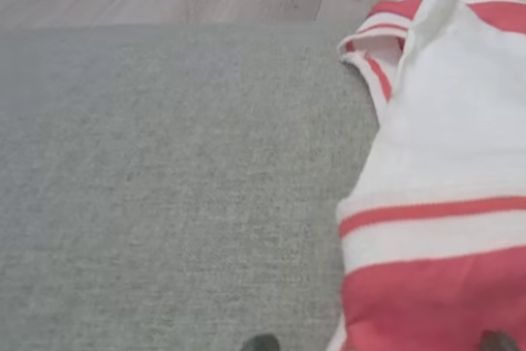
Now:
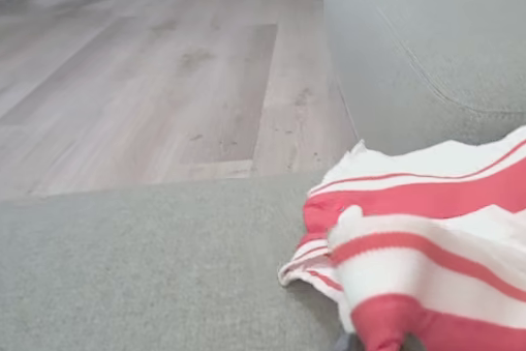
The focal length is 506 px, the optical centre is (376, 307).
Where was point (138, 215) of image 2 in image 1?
[142, 56]
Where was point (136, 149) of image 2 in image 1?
[189, 6]
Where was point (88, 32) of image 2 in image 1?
out of view
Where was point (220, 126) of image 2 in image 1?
out of view
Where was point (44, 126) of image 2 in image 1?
out of view
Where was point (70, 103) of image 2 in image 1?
out of view
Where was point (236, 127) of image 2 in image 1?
out of view
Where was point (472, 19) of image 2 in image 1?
out of view
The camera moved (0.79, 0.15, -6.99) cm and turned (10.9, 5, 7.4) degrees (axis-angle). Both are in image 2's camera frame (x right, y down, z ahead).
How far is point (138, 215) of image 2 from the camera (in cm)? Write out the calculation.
Match in image 1: (142, 56)
Lens distortion: small
Without the rotation = (142, 56) rotated by (-10.9, -5, -7.4) degrees = (80, 191)
Disparity in x = 80 - 138 = -58 px
Pixels from centre = 80 - 376 = -296 px
Depth = (focal length * move right - pixels from centre * move ahead) / disparity = (506 * 0.79 - (-296) * (-6.99)) / (-58) = (399.74 - 2069.04) / (-58) = -1669.3 / (-58) = 28.8 cm
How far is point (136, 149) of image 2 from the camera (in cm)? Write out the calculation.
Match in image 1: (189, 6)
Lens distortion: too large to triangulate
Estimated depth ≈ 117.7 cm
